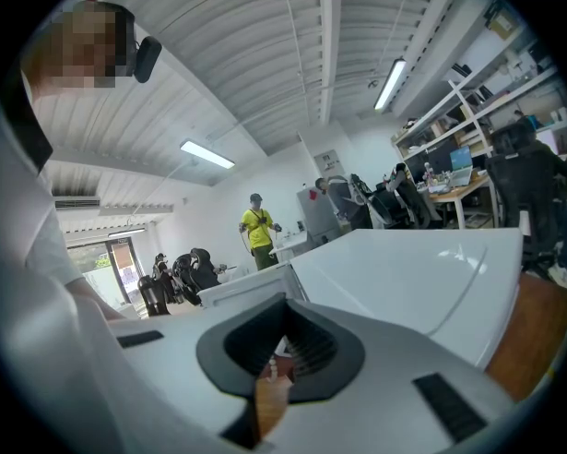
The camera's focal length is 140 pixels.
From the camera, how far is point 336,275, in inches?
approximately 9.4 in
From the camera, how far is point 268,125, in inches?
approximately 89.0 in
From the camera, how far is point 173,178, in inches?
approximately 88.8 in
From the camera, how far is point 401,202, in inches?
approximately 92.6 in
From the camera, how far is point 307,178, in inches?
approximately 115.5 in
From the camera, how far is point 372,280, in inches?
approximately 6.8 in
